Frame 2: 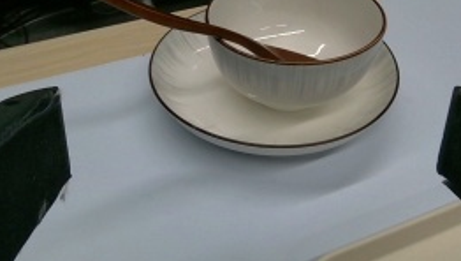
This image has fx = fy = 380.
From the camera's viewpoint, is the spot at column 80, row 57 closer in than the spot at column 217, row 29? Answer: no
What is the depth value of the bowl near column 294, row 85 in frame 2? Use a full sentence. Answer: The z-distance from the camera to the bowl near column 294, row 85 in frame 2 is 0.219 m.
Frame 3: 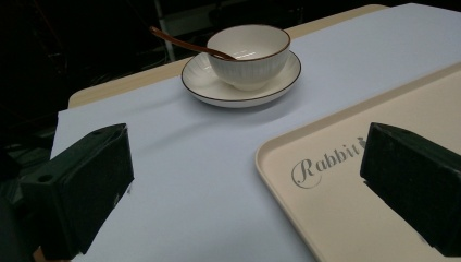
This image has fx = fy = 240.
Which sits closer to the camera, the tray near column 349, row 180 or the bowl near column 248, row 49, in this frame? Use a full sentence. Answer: Of the tray near column 349, row 180 and the bowl near column 248, row 49, the shallower in depth is the tray.
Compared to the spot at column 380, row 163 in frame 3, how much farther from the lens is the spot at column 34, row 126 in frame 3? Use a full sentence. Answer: Behind the spot at column 380, row 163 in frame 3, at a greater camera distance, sits the spot at column 34, row 126 in frame 3, by 1.235 m.
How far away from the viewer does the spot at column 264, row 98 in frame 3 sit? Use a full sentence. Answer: The distance between the lens and the spot at column 264, row 98 in frame 3 is 0.301 m.
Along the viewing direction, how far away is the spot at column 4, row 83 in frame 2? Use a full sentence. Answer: From the lens, the spot at column 4, row 83 in frame 2 is about 0.355 m away.
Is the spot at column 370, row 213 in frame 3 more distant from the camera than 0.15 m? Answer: yes
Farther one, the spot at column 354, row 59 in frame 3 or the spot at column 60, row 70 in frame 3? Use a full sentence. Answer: Comparing how far the spot at column 354, row 59 in frame 3 and the spot at column 60, row 70 in frame 3 are from the camera, the farther is the spot at column 60, row 70 in frame 3.
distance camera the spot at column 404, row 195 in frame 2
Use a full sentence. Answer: The spot at column 404, row 195 in frame 2 lies at roughly 0.234 m from the camera.
